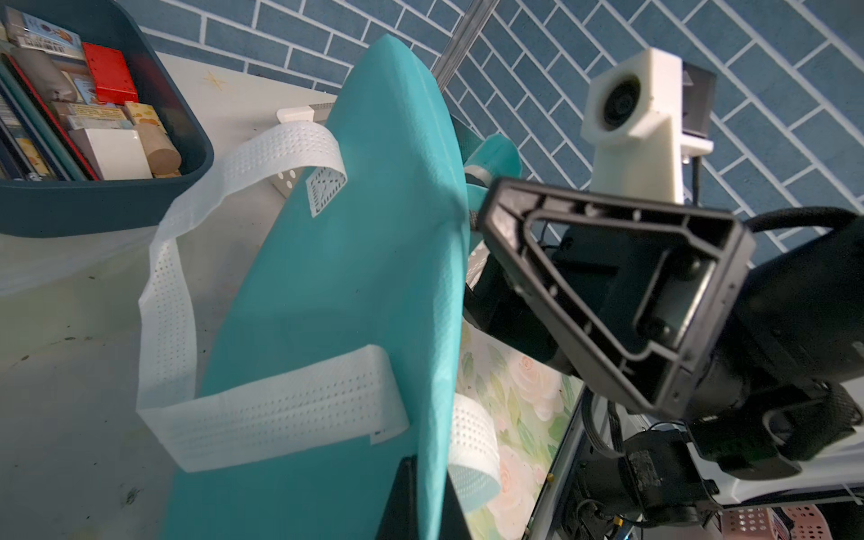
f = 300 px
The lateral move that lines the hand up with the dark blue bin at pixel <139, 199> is 8.8 inches to the left.
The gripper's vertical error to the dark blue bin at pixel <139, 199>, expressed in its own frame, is 1.6 inches up.
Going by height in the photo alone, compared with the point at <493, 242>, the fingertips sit lower.
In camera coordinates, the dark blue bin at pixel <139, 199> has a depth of 9.4 inches.
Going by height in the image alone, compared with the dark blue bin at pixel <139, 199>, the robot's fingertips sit lower.
